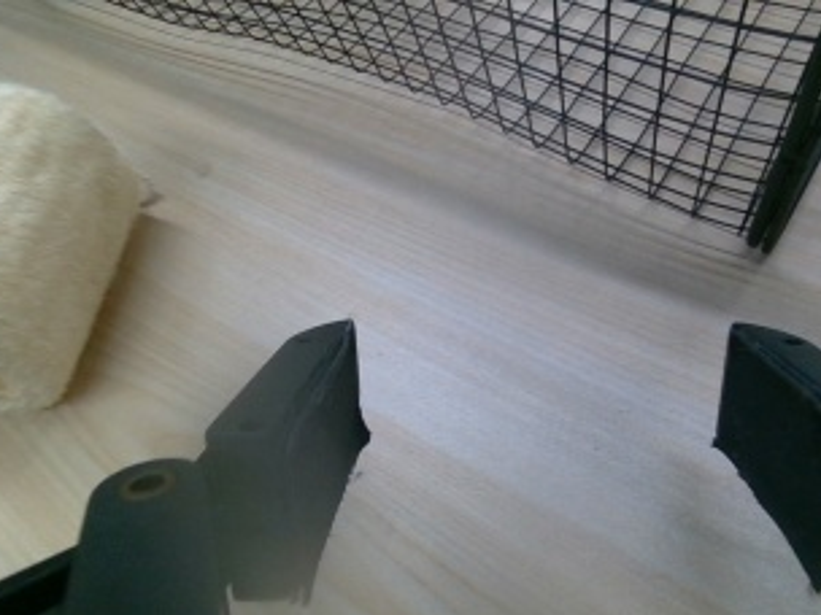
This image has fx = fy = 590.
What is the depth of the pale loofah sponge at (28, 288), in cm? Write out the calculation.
Real size ≈ 8.6 cm
Edges: (28, 90), (28, 405)
Size in the image = 405 − 90 = 315 px
Distance = focal length × real size / size in the image = 590 × 8.6 / 315 = 16.1 cm
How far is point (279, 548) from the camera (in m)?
0.069
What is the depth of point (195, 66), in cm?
23.8
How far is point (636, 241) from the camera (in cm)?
16.1
